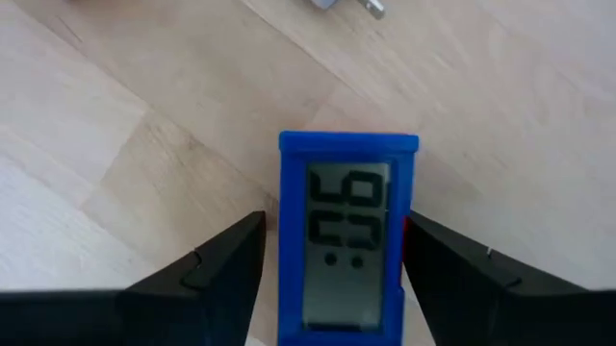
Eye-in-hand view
camera to the spot at pixel (381,72) distance pls
(in cm) Leave out the unit. 11
How long would a straight line from the blue digital clock located at (348,235) to the spot at pixel (149,115) be in cm? Leave out the unit. 8
Depth check: which is nearer the camera, the blue digital clock located at (348,235) or the spot at pixel (104,253)? blue digital clock located at (348,235)
How far would I have to move to get from the spot at pixel (104,253) to the spot at pixel (107,124) in a straight line in cm? Leave out the unit. 5
please estimate depth for the spot at pixel (107,124)
(in cm) Leave out the unit. 11
The spot at pixel (326,314) from the spot at pixel (35,106), distance in cm? Leave out the unit. 12
